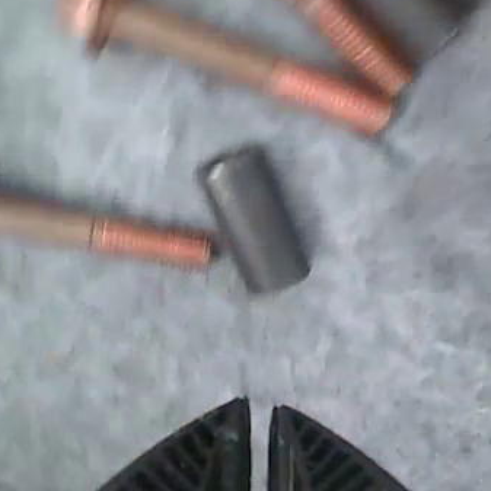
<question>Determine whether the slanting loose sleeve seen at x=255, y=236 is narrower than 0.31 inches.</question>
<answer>no</answer>
